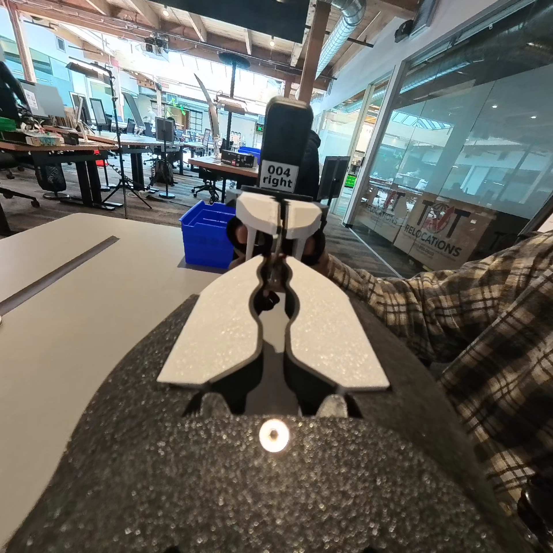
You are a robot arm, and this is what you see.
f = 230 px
The camera depth at the surface at (24, 103) is 2.24 meters.
The surface at (157, 0) is at a depth of 2.94 meters.
The range from the camera to the surface at (7, 111) is 2.06 meters.
The camera's distance to the surface at (174, 200) comes out to 3.68 meters.
When the surface at (200, 205) and the surface at (408, 265) are compared by camera distance, the farther is the surface at (408, 265).
